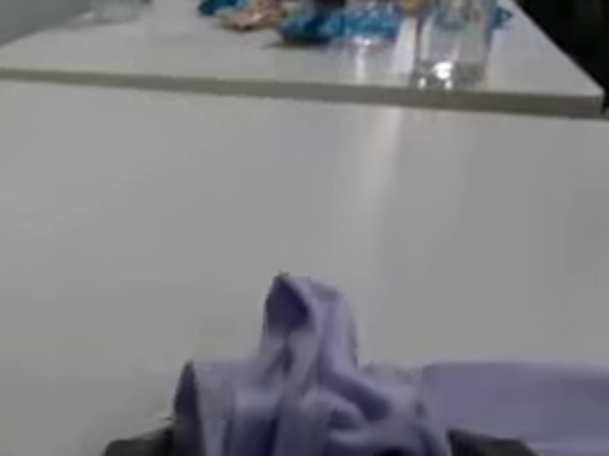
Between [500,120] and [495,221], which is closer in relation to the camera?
[495,221]

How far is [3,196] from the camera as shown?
1.327ft

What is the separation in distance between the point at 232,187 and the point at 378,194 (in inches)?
3.26

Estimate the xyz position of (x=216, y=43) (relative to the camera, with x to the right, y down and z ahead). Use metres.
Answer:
(-0.092, -0.190, 0.773)

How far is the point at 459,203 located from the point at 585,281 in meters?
0.09

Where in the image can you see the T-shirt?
(322, 407)

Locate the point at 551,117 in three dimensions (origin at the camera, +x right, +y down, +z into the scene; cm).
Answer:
(18.1, -8.0, 55.5)

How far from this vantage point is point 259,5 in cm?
90.0

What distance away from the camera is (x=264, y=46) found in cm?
77.5

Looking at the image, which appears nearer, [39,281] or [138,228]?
[39,281]

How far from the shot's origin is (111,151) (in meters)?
0.47

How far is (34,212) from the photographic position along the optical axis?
1.268 feet

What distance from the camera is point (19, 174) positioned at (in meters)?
0.44

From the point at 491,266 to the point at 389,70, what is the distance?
37.1 centimetres

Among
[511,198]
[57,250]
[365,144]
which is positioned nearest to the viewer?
[57,250]

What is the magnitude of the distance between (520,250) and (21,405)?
0.23 m

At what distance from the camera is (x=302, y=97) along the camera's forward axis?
2.092 ft

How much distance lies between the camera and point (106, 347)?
27.5 cm
